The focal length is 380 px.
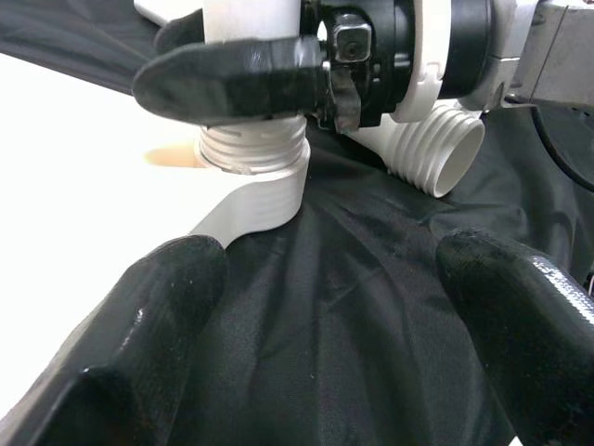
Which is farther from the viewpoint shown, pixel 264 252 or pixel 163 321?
pixel 264 252

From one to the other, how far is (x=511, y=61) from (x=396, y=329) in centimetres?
9.8

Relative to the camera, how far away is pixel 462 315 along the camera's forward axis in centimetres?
8.7

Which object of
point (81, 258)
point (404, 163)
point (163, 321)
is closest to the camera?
point (163, 321)

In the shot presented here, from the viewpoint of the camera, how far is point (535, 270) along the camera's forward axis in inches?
2.65

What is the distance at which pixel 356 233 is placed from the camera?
0.170 metres

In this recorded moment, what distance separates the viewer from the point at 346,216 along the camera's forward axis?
17.7 cm

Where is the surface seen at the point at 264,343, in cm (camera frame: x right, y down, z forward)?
(-1.2, 4.1, 12.6)

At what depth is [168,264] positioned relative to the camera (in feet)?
0.244

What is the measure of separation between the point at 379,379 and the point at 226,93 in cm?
10.0

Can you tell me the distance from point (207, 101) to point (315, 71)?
0.032 m

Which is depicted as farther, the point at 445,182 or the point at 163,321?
the point at 445,182

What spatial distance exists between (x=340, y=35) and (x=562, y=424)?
9.9 centimetres

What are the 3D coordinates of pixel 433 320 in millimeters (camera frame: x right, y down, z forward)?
(50, 37, 142)

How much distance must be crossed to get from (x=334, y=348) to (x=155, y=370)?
78mm

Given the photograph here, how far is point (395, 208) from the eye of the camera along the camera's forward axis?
185 millimetres

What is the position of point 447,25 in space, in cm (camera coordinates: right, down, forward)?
(4.3, -5.7, 11.0)

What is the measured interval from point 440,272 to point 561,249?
0.123m

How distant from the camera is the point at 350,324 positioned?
13.6 centimetres

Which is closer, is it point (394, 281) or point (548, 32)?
point (548, 32)

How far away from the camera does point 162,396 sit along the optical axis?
0.210 feet

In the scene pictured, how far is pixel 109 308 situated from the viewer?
62 mm

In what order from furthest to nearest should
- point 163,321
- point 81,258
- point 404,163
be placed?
1. point 404,163
2. point 81,258
3. point 163,321
